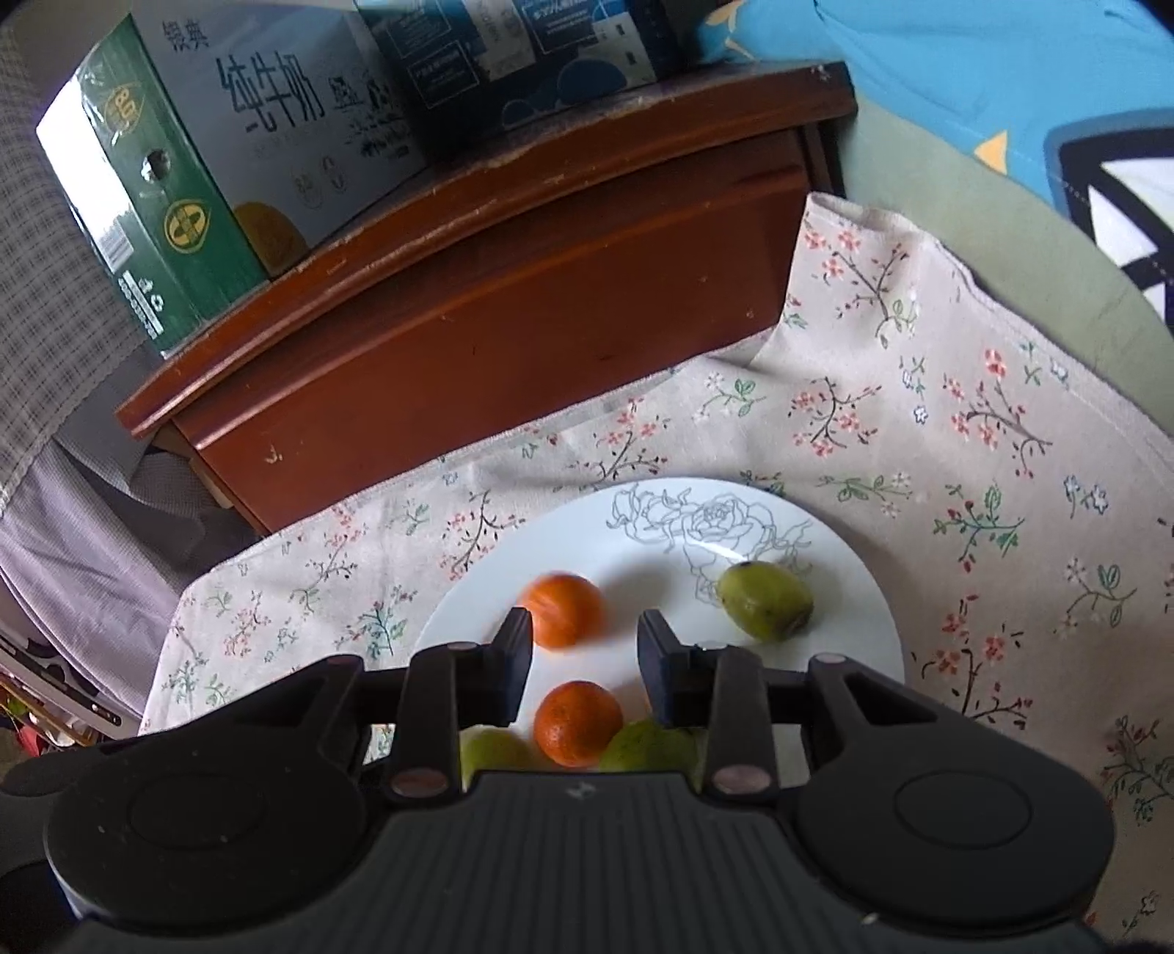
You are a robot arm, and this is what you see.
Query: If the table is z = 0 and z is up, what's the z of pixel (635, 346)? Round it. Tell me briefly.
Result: Relative to the table, the height of pixel (635, 346) is 1 in.
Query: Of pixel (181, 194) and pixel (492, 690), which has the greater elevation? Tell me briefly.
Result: The one that's higher is pixel (181, 194).
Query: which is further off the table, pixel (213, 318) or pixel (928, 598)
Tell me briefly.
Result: Of pixel (213, 318) and pixel (928, 598), pixel (213, 318) is higher.
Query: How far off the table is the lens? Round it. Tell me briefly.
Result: The lens's height over the table is 8 in.
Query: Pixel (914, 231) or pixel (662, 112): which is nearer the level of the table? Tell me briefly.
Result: Of pixel (914, 231) and pixel (662, 112), pixel (914, 231) is lower.
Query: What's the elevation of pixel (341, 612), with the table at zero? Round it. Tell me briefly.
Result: Measured up from the table, pixel (341, 612) is at 0 in.
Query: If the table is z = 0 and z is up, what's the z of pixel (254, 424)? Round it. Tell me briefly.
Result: Relative to the table, the height of pixel (254, 424) is 4 in.
